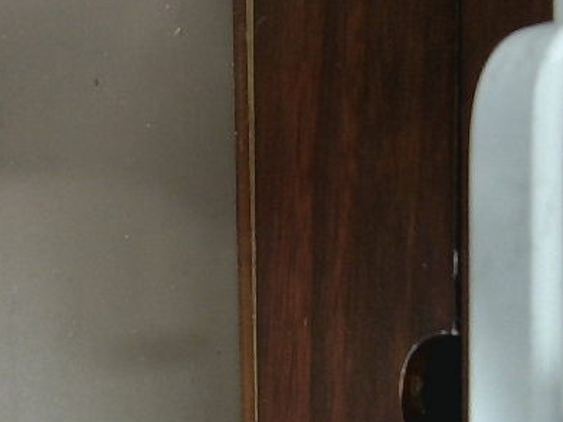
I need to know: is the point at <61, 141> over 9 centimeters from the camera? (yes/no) Yes
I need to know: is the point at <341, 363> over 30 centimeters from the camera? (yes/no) No
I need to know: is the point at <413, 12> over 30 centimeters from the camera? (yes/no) No
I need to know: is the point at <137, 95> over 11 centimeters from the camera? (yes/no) Yes
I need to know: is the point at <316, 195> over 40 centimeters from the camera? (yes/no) No
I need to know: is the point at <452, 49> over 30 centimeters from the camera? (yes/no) No
